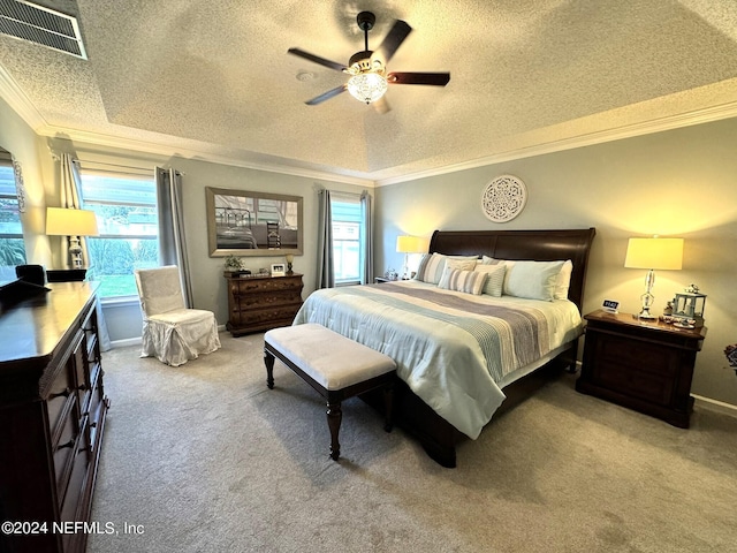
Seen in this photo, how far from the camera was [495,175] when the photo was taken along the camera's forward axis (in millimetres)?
4051

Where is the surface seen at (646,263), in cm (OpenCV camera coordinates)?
(233, -11, 254)

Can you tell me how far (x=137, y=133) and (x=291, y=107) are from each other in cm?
177

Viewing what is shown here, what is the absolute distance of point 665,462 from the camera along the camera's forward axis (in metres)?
1.96

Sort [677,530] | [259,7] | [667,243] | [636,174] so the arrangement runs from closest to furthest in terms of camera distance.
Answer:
[677,530] → [259,7] → [667,243] → [636,174]

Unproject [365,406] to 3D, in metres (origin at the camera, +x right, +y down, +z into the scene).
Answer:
(-0.02, 1.11, 2.59)

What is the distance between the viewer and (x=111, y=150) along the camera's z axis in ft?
11.6

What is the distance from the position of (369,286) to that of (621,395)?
103 inches

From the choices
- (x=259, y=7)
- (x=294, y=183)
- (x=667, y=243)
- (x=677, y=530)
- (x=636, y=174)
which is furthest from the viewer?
(x=294, y=183)

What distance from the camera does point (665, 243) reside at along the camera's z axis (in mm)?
2506

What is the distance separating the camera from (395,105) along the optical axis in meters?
3.31

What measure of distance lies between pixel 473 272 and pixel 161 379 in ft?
11.2

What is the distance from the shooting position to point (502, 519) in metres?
1.55

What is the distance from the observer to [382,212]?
584cm

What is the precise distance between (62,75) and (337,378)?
3.09 meters

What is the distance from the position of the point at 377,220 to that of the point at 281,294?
2442mm

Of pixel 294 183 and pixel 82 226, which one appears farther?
pixel 294 183

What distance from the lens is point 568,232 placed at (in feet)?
11.1

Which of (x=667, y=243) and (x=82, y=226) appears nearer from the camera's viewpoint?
(x=667, y=243)

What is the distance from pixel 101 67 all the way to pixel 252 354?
2.90 m

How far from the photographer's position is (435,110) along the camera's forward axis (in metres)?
3.26

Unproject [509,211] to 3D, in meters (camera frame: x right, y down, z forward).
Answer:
(1.83, -0.84, 3.93)

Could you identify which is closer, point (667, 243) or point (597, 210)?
point (667, 243)
